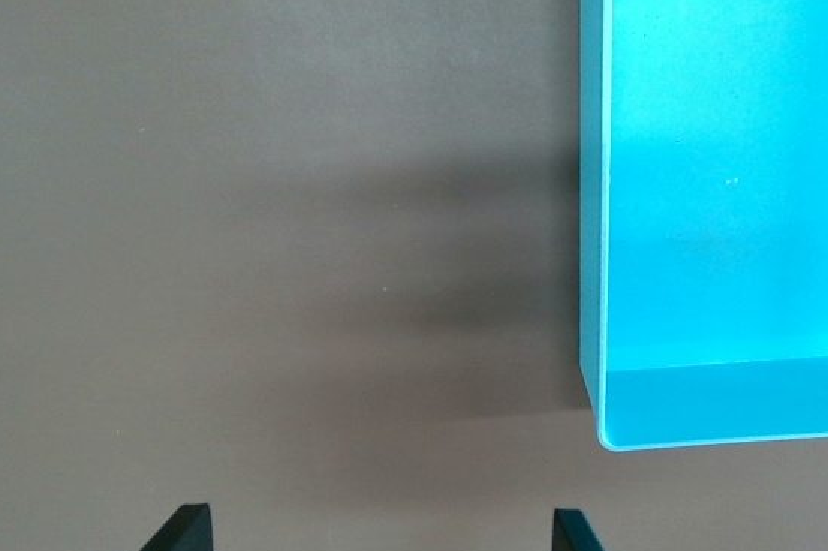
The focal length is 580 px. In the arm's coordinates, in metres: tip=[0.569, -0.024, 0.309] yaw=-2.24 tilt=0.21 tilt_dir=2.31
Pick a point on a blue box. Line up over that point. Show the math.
Blue box: at (743, 71)
Spot straight below the gripper: (422, 261)
Offset right in the picture ≈ 0.228 m
Offset up in the picture ≈ 0.139 m
Picture right, in the arm's axes = (cos(yaw), sin(yaw)) = (cos(-2.24), sin(-2.24)) = (-0.620, -0.784)
Picture up, in the arm's axes = (-sin(yaw), cos(yaw)) = (0.784, -0.620)
Move = offset right · picture right + offset up · picture up = 0.228 · (-0.620, -0.784) + 0.139 · (0.784, -0.620) = (-0.032, -0.265) m
Target = tip + move = (0.569, -0.024) + (-0.032, -0.265) = (0.537, -0.289) m
Length of the move = √((-0.032)² + (-0.265)²) = 0.267 m
Lined up to begin with (within 0.02 m)? 0.267 ≥ 0.02, so no
